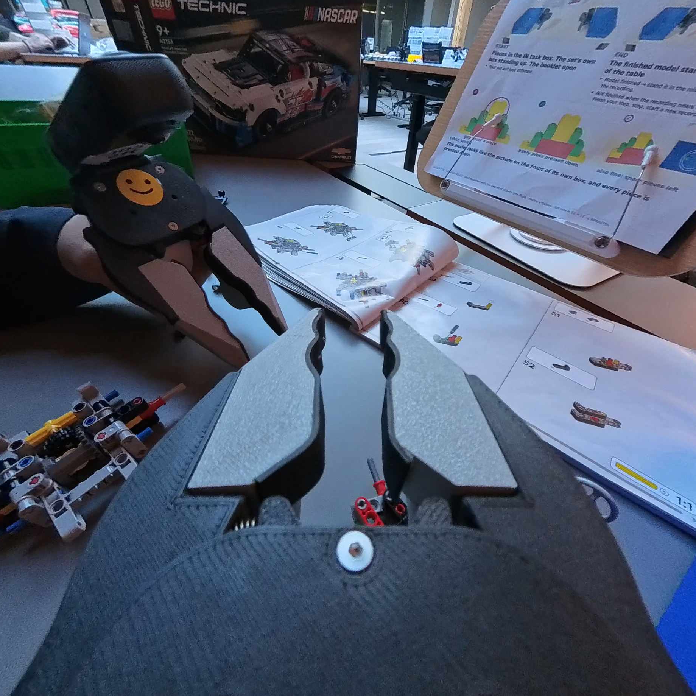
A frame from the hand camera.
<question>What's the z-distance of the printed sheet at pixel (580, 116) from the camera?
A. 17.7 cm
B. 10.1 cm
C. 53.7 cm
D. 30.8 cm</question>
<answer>D</answer>
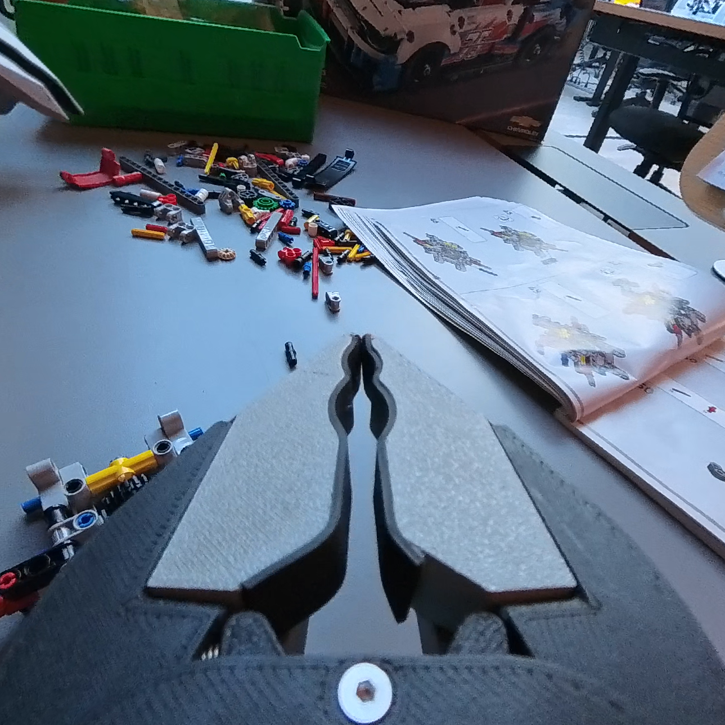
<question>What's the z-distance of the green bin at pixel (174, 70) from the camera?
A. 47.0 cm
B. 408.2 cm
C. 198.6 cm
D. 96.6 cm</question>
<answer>A</answer>
